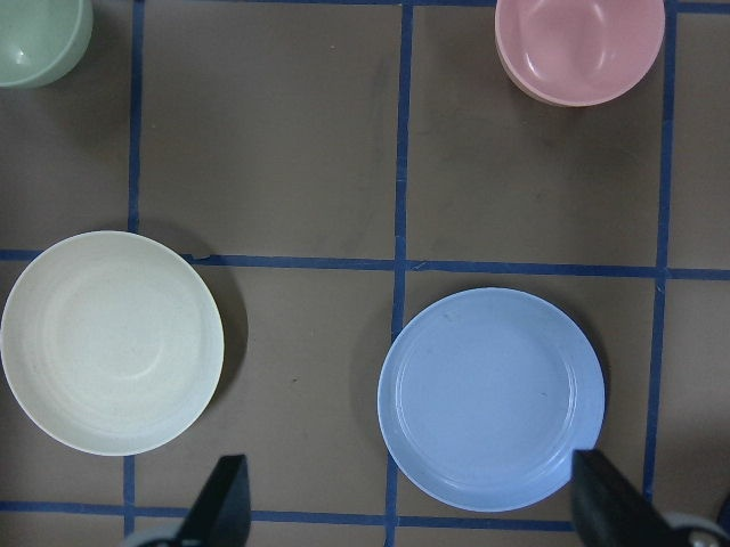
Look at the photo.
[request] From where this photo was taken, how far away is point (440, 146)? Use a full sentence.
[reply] The distance between the lens and point (440, 146) is 19 inches.
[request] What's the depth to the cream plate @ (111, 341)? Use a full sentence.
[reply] In camera coordinates, the cream plate @ (111, 341) has a depth of 19 inches.
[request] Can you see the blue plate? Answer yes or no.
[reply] Yes.
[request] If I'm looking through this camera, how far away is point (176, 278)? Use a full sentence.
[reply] The z-distance from the camera to point (176, 278) is 19 inches.
